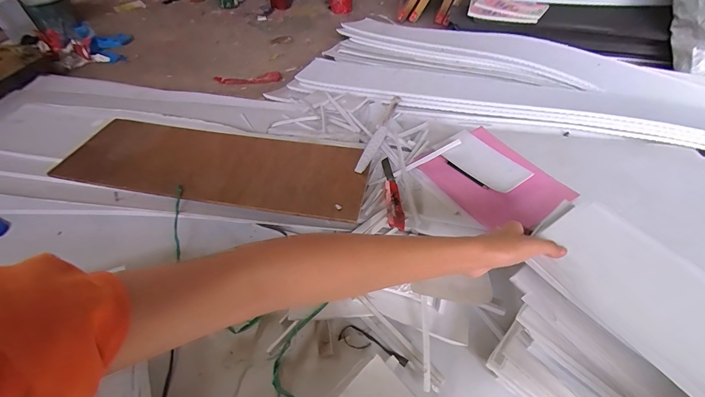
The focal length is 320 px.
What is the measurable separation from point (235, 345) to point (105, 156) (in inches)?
22.33

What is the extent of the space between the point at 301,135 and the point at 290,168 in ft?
0.587

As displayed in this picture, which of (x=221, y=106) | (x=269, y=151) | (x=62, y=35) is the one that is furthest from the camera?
(x=62, y=35)

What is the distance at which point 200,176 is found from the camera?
2.342ft

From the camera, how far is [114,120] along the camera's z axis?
2.857ft

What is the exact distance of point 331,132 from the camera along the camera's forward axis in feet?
2.802

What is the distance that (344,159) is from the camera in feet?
2.412

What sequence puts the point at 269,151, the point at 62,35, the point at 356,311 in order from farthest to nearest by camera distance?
the point at 62,35, the point at 269,151, the point at 356,311

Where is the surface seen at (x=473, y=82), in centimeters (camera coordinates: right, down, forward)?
(41.5, -39.7, 110.6)

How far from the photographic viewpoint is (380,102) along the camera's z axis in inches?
40.97

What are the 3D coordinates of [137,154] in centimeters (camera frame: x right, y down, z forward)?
(-51.0, -10.4, 76.3)

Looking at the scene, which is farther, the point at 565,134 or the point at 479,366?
the point at 565,134

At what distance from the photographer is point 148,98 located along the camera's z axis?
1.028 meters

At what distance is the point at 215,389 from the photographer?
0.488 meters

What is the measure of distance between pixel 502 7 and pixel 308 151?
4.014 feet

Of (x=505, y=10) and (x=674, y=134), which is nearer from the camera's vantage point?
(x=674, y=134)

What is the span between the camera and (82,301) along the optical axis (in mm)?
162

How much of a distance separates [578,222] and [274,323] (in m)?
0.475

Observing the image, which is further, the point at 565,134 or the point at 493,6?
the point at 493,6

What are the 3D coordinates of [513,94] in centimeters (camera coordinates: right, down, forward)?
(53.6, -34.6, 107.5)

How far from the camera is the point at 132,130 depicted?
85.2cm

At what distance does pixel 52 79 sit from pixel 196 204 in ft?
3.072

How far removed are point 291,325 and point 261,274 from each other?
1.105 feet
